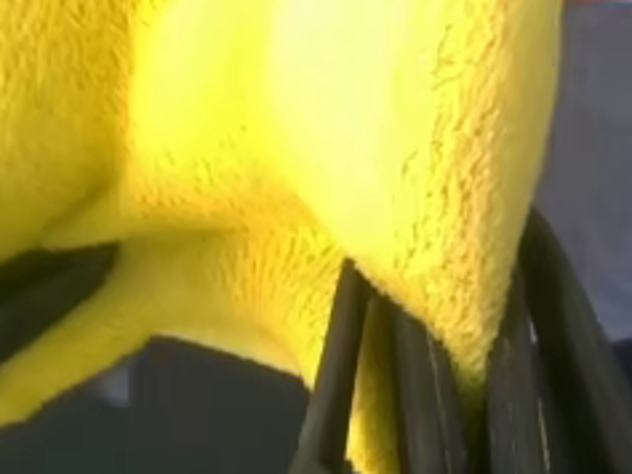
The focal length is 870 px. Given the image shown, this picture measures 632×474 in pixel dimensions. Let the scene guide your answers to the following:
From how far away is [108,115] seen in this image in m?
0.152

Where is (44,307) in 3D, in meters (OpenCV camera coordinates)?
(-0.053, 0.014, 0.174)

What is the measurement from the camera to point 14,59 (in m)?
0.144

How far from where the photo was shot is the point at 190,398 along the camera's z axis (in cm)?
34.6

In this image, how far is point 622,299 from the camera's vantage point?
27.0 cm

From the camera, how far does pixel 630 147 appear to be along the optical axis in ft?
0.866

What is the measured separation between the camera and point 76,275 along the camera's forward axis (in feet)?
0.575

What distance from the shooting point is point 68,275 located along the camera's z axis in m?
0.174

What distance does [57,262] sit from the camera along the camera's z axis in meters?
0.174

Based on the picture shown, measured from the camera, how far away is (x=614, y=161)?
0.874 ft
